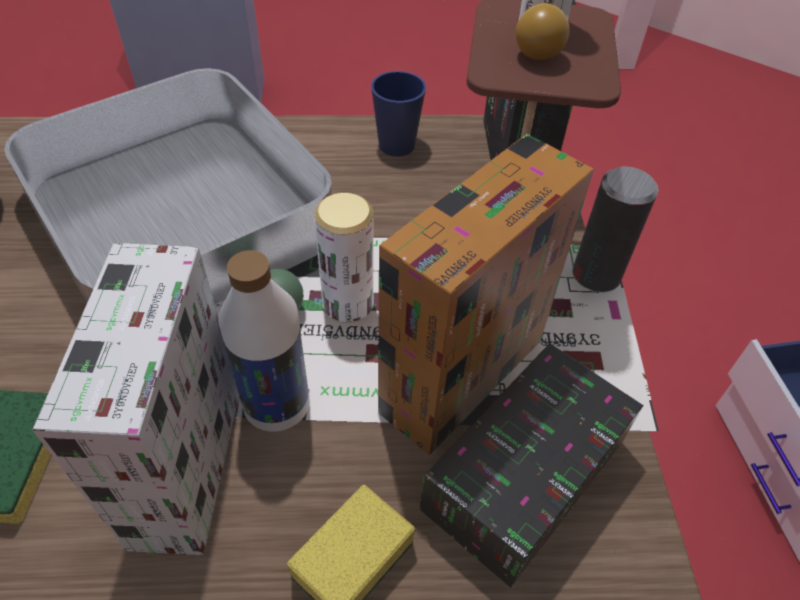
* **camera-to-bin at (171,177) distance:** 832 millimetres
* **camera-to-ball at (542,31) distance:** 539 millimetres
* **the box at (527,461) compared to the can at (614,228), nearer:** the box
* **point (197,383) ↔ the ball at (542,31) distance:** 378 millimetres
* **range the bin at (171,177) to the box at (527,461):** 551 millimetres
* **larger camera distance point (403,431) or point (197,383):** point (403,431)
